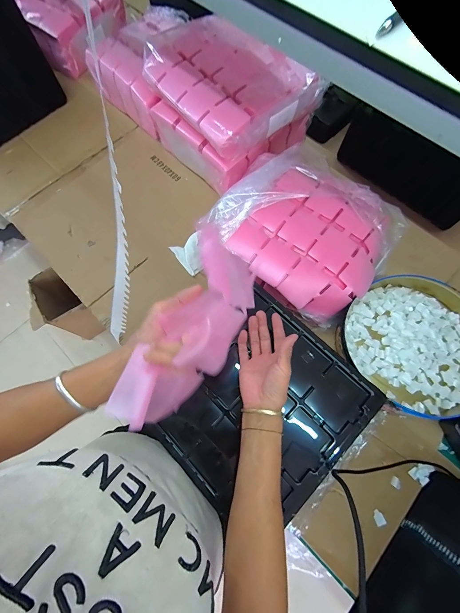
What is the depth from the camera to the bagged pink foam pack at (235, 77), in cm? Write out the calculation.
Edge pixels: (179, 26), (282, 128)
True size across the line of sight ≈ 35.3 cm
Size in the image = √((282 − 179)² + (128 − 26)²) = 145 px
Focal length ≈ 270 px
Depth = focal length × true size / size in the image = 270 × 35.3 / 145 = 65.7 cm
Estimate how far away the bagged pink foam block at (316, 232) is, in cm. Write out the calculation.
Edge pixels: (241, 178), (372, 283)
True size across the line of sight ≈ 39.5 cm
Size in the image = √((372 − 241)² + (283 − 178)²) = 168 px
Depth = focal length × true size / size in the image = 270 × 39.5 / 168 = 63.5 cm
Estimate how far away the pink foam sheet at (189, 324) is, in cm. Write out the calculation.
Edge pixels: (236, 255), (138, 431)
True size across the line of sight ≈ 25.8 cm
Size in the image = √((236 − 138)² + (431 − 255)²) = 201 px
Depth = focal length × true size / size in the image = 270 × 25.8 / 201 = 34.7 cm
